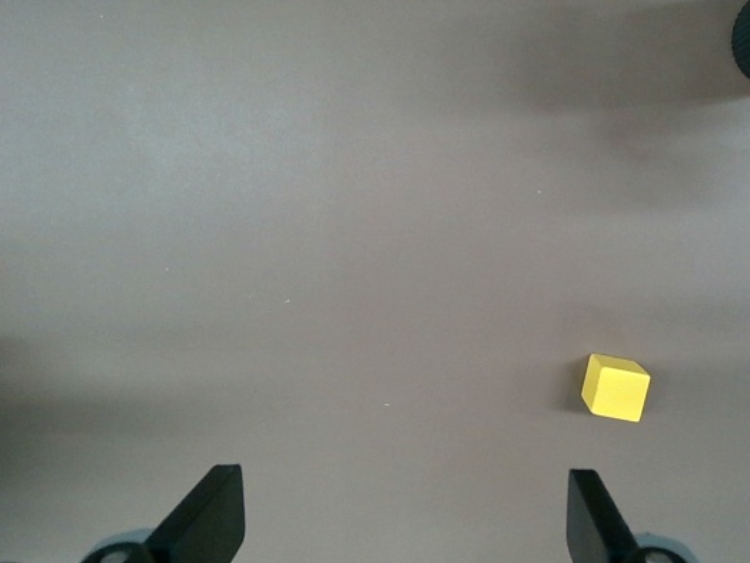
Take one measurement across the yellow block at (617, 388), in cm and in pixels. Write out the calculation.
True size: about 6.0 cm
Endpoints: (584, 381), (646, 394)
Size in the image = sqrt((646 - 584)^2 + (394 - 381)^2) = 63 px
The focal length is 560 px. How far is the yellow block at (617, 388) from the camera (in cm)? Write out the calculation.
Distance from the camera = focal length * true size / size in the image = 560 * 6.0 / 63 = 53.3 cm
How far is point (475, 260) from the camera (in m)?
0.57
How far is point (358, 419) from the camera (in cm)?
59.7
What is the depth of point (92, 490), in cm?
61.9
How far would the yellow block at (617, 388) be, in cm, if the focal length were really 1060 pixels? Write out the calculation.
Distance from the camera = focal length * true size / size in the image = 1060 * 6.0 / 63 = 101.0 cm
